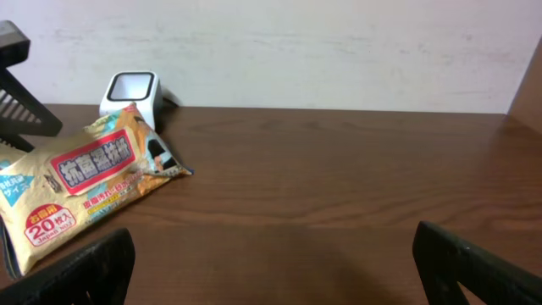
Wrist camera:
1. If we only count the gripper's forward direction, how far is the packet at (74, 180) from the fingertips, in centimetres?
18.4
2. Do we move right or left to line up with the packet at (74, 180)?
left
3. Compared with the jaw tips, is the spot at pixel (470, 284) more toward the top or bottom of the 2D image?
bottom
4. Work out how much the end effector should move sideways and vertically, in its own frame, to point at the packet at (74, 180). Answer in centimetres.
left by 21.4; down by 8.2
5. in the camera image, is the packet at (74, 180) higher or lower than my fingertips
higher
